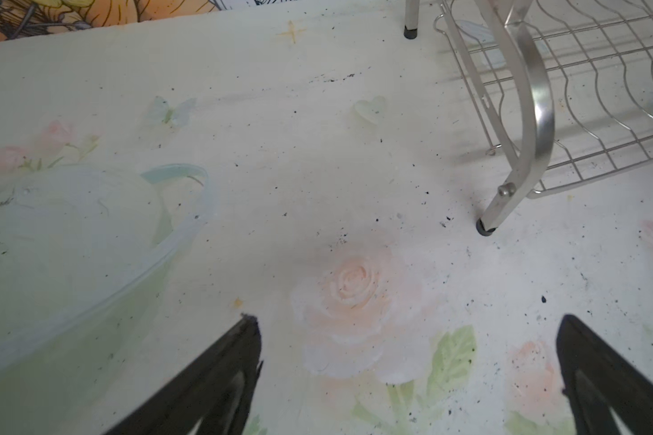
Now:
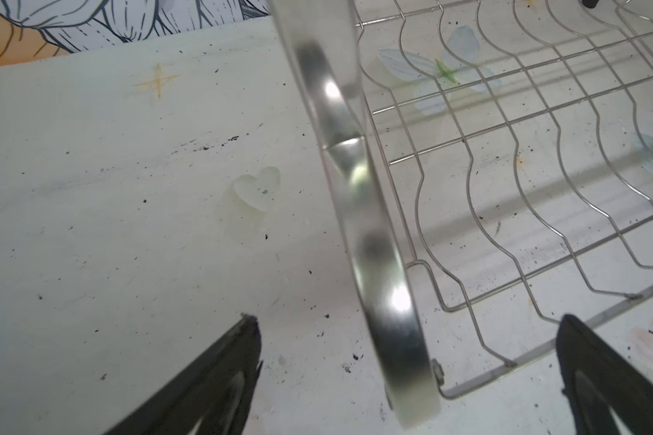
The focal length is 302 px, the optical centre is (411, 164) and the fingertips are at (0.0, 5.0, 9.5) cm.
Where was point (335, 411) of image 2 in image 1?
[437, 248]
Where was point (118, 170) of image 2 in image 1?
[274, 90]
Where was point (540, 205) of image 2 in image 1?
[583, 122]
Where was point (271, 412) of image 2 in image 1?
[395, 244]
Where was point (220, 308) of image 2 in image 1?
[354, 181]
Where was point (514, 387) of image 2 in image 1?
[558, 246]
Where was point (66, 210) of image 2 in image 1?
[243, 113]
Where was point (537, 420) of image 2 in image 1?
[574, 267]
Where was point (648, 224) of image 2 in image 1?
out of view
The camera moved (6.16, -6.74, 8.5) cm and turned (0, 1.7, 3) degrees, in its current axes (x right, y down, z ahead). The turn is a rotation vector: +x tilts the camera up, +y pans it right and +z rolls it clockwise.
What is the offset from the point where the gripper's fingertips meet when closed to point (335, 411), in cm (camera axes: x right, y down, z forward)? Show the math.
In image 1: (437, 248)
Lens distortion: small
Without the rotation = (437, 248) rotated by (0, -1.7, -3) degrees = (432, 247)
Disparity in y = 247 - 411 = -164 px
Pixels from centre = 247 - 164 = 83 px
Depth = (focal length * move down - pixels from centre * move ahead) / disparity = (302 * (-6.74) - 83 * 8.5) / (-164) = (-2035.48 - 705.5) / (-164) = -2740.98 / (-164) = 16.7 cm
Right of the camera ≈ -4.2 cm
Down from the camera ≈ 12.8 cm
From the fingertips = (right, down, depth) - fingertips = (-4.2, 12.8, 16.7) - (0.0, 5.0, 9.5) = (-4.2, 7.8, 7.2) cm
Between the fingers? no
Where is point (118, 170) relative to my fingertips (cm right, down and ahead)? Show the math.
In image 1: (274, 90)
Lens distortion: small
Without the rotation = (274, 90) rotated by (0, -1.7, -3) degrees = (259, 97)
Disparity in x = 259 - 118 = 141 px
Pixels from centre = 259 - 411 = -152 px
Depth = (focal length * move right - pixels from centre * move ahead) / disparity = (302 * 6.16 - (-152) * 8.5) / 141 = (1860.32 - (-1292)) / 141 = 3152.32 / 141 = 22.4 cm
Right of the camera ≈ -21.9 cm
Down from the camera ≈ 0.4 cm
From the fingertips = (right, down, depth) - fingertips = (-21.9, 0.4, 22.4) - (0.0, 5.0, 9.5) = (-21.9, -4.6, 12.9) cm
Between the fingers? no
